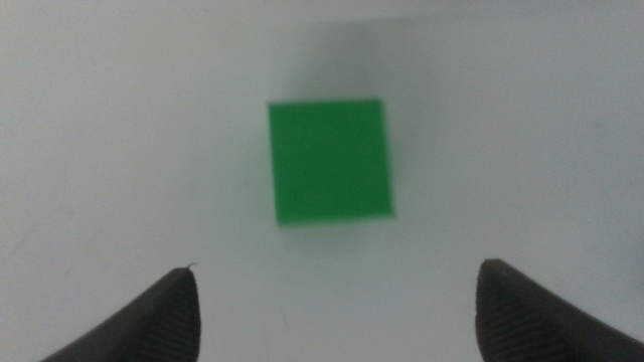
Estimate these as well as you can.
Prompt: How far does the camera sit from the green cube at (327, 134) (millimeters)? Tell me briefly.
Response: Measured from the camera, the green cube at (327, 134) is 194 mm away.

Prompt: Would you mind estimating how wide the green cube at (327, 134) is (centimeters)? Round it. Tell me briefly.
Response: Measured across, the green cube at (327, 134) comes to 5 cm.

